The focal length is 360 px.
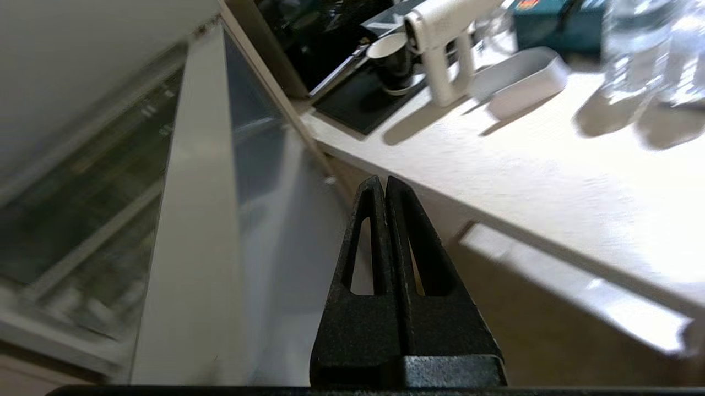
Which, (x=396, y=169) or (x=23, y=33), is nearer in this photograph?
(x=23, y=33)

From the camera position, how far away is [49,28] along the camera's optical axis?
45.1cm

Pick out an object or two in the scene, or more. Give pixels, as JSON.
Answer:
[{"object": "counter", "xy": [551, 181]}]

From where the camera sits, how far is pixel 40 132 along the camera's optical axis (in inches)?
18.82

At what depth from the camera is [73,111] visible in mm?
493

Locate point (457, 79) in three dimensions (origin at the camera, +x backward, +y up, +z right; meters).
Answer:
(-0.696, 0.235, 0.204)

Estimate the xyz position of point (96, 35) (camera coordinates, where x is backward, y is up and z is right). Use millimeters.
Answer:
(-482, 224, -352)

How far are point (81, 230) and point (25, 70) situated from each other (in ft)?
0.962

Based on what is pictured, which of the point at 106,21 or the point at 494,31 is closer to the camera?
the point at 106,21

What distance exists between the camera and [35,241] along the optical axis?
59.3cm

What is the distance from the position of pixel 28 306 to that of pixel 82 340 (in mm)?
118

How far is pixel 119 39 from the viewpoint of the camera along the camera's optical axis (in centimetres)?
49.8

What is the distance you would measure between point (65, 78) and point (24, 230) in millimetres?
283

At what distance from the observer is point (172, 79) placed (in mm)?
603

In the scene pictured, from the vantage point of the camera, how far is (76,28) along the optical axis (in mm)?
467

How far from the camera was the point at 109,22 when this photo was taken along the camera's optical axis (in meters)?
0.485

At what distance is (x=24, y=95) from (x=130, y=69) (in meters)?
0.130

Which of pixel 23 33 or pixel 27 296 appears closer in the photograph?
pixel 23 33
